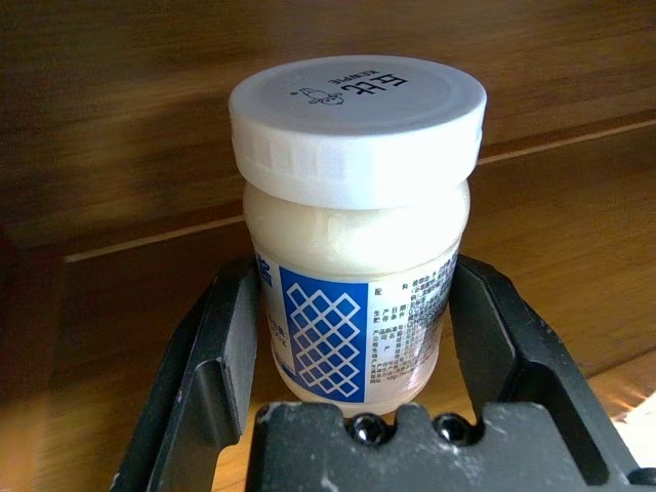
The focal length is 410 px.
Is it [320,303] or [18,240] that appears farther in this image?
[18,240]

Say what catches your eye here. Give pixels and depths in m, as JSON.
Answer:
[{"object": "white bottle", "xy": [358, 101], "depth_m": 0.078}]

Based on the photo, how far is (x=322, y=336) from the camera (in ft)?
0.304

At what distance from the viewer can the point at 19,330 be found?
14.7 centimetres

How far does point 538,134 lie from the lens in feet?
0.815

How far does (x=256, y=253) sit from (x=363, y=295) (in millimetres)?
27

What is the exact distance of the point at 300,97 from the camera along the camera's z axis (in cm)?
8.1

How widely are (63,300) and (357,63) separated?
0.466 feet

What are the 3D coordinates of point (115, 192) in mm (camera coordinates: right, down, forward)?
(-92, -24, 172)

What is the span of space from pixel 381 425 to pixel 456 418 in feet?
0.038

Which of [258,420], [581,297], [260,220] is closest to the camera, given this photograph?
[258,420]

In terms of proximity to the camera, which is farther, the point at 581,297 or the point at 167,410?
the point at 581,297

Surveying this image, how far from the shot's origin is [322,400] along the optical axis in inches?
4.28

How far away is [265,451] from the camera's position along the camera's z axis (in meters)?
0.057

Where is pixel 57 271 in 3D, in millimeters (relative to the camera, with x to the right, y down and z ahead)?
(-116, 10, 170)

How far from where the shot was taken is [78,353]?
0.139 m

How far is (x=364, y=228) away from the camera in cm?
7.5

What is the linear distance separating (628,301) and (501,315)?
0.112 m
